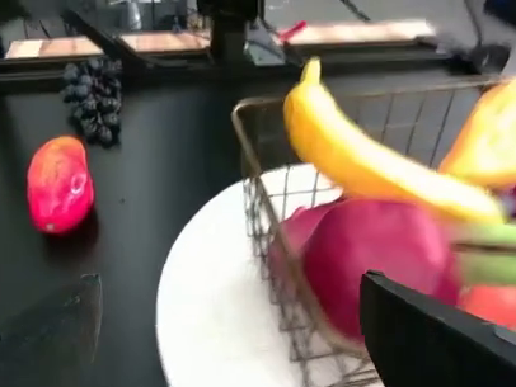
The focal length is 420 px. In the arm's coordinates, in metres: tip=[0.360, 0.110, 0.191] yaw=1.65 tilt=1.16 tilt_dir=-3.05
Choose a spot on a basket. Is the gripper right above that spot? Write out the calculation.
Basket: at (393, 254)
Where the gripper would land: below the image
Gap right in the image ≈ 0.075 m
Gap up in the image ≈ 0.061 m
Image right, in the arm's axes = (cos(yaw), sin(yaw)) = (cos(1.65), sin(1.65)) = (-0.079, 0.997)
Image up, in the arm's axes = (-sin(yaw), cos(yaw)) = (-0.997, -0.079)
Move = gap right × image right + gap up × image up = 0.075 × (-0.079, 0.997) + 0.061 × (-0.997, -0.079) = (-0.067, 0.070) m
New position = tip + move = (0.360, 0.110) + (-0.067, 0.070) = (0.293, 0.180) m
Distance to move = √((-0.067)² + 0.070²) = 0.097 m
Lined up (within 0.02 m)? 0.097 ≥ 0.02, so no
